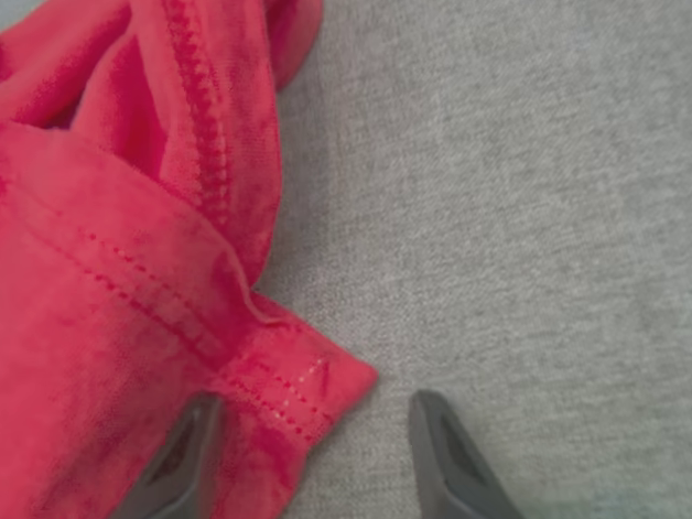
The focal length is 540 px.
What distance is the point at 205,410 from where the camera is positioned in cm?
8.9

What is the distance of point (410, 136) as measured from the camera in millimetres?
119

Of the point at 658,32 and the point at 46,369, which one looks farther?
the point at 658,32

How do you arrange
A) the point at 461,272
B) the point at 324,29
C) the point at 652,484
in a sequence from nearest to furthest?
the point at 652,484 < the point at 461,272 < the point at 324,29

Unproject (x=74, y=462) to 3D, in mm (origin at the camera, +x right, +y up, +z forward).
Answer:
(-45, -33, 82)

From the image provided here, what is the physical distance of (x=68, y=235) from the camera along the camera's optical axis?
0.088 m

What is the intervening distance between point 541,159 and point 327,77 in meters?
0.055

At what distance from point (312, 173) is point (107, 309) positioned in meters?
0.055

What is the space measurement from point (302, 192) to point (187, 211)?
0.036m

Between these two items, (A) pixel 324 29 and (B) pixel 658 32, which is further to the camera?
(A) pixel 324 29

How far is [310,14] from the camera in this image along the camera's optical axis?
0.451 ft

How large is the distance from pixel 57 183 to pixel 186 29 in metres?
0.033

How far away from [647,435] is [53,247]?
0.098 m

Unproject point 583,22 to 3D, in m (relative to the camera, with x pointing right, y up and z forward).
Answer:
(0.045, 0.045, 0.116)

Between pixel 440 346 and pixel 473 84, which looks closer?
pixel 440 346

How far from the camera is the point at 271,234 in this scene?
110 mm

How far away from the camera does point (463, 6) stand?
5.10 inches

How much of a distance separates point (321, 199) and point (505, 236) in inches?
1.54

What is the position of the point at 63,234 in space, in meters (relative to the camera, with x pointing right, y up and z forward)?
(-0.046, 0.004, 0.088)

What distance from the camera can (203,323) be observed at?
0.310ft

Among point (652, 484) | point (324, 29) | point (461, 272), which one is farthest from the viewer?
point (324, 29)

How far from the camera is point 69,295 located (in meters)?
0.086

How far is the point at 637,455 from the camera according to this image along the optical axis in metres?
0.079
